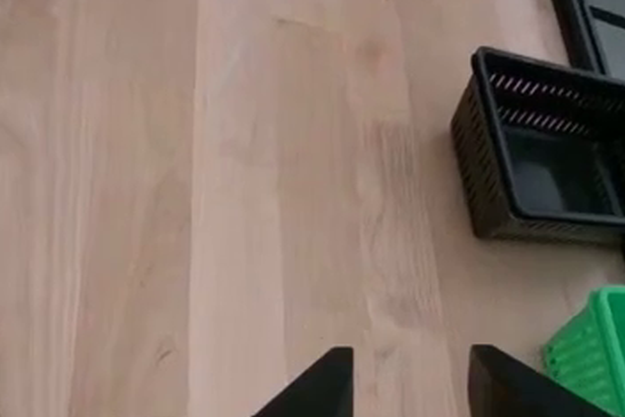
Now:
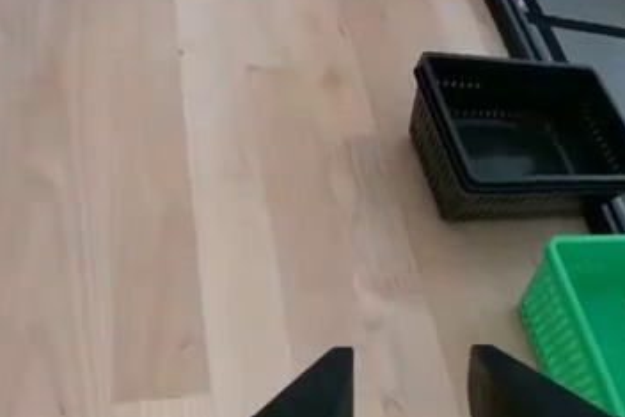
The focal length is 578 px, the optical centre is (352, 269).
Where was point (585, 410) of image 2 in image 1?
on the gripper
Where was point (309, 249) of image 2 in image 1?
[321, 252]
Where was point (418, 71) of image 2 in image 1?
[473, 67]
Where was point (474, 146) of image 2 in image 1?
[519, 158]
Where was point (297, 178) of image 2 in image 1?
[317, 164]
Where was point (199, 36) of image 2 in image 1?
out of view
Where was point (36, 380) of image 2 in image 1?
out of view
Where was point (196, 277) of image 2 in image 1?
[185, 272]
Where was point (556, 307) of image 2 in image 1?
[594, 365]
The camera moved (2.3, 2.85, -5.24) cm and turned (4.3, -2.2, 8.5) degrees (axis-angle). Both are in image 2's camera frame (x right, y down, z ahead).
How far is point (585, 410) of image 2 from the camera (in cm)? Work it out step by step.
Same point in image 1: it moves with the camera, so can't triangulate
Estimated depth ≈ 7.7 cm
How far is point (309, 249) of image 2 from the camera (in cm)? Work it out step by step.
Same point in image 1: (321, 252)
Lens distortion: small
Corrected for the turn = (321, 252) rotated by (-4.3, 2.2, -8.5) degrees = (344, 298)
Disparity in y = 298 − 249 = 49 px
Pixels from centre = 298 − 269 = 29 px
Depth = (focal length × move down − pixels from centre × move ahead) / disparity = (578 × 2.85 − 29 × (-5.24)) / 49 = (1647.3 − (-151.96)) / 49 = 1799.26 / 49 = 36.7 cm
